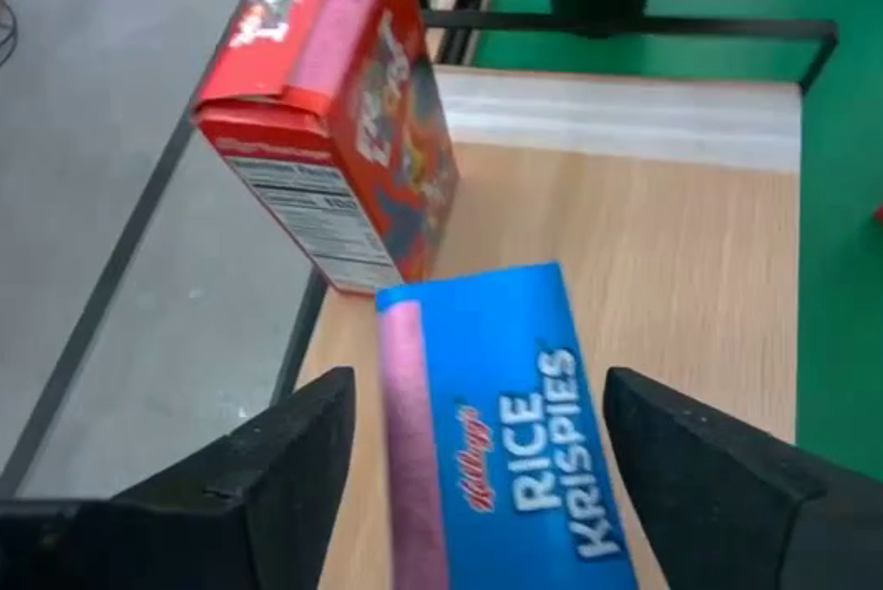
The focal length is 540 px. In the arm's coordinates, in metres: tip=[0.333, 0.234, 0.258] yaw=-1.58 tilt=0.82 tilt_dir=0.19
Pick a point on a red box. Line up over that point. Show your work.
Red box: pixel (319, 110)
Going straight down, the gripper lands at: (482, 389)
Gap right in the picture ≈ -0.036 m
Gap up in the picture ≈ 0.069 m
Picture right, in the arm's axes = (cos(yaw), sin(yaw)) = (cos(-1.58), sin(-1.58)) = (-0.009, -1.000)
Picture up, in the arm's axes = (-sin(yaw), cos(yaw)) = (1.000, -0.009)
Move = gap right × picture right + gap up × picture up = -0.036 × (-0.009, -1.000) + 0.069 × (1.000, -0.009) = (0.069, 0.035) m
Goal = tip + move = (0.333, 0.234) + (0.069, 0.035) = (0.402, 0.269) m
Length of the move = √(0.069² + 0.035²) = 0.077 m
Lined up before moving (within 0.02 m)? 0.077 ≥ 0.02, so no
